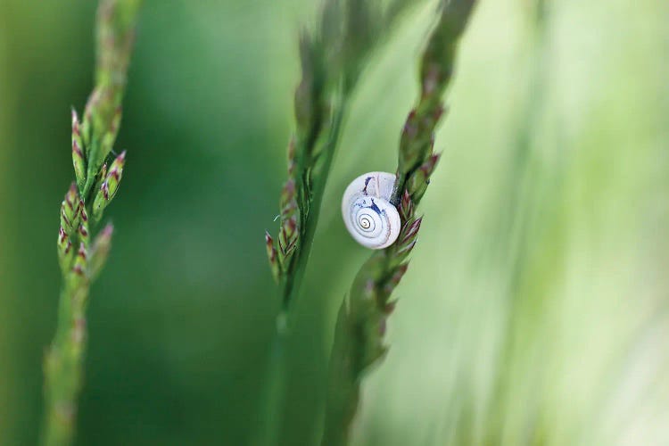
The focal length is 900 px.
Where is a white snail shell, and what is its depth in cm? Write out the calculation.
Position in the image: (371, 210)
Opposite edges: (367, 173), (375, 249)
Span in pixels = sqrt((375 - 367)^2 + (249 - 173)^2) = 76 px
Real span ≈ 1.1 cm
Depth = focal length * real span / span in pixels = 900 * 1.1 / 76 = 13.0 cm
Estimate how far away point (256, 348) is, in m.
0.157
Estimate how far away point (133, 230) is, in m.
0.152
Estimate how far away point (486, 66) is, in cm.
14.8
